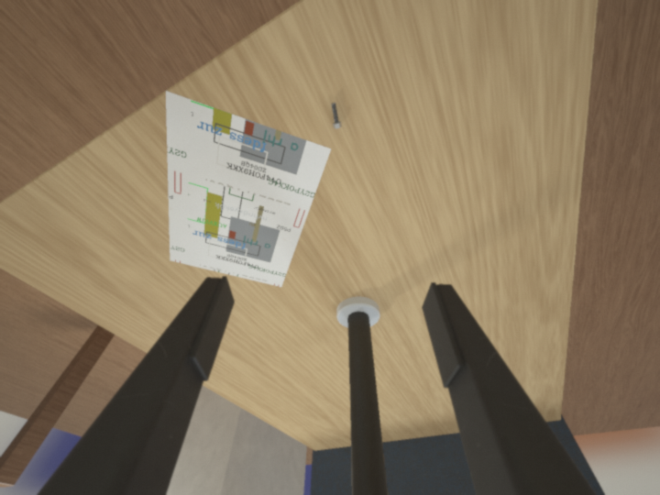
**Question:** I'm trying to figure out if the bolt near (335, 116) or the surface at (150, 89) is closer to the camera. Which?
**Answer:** The bolt near (335, 116).

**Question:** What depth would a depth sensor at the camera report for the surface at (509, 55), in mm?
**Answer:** 312 mm.

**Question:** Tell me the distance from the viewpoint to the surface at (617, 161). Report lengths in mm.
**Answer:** 1166 mm.

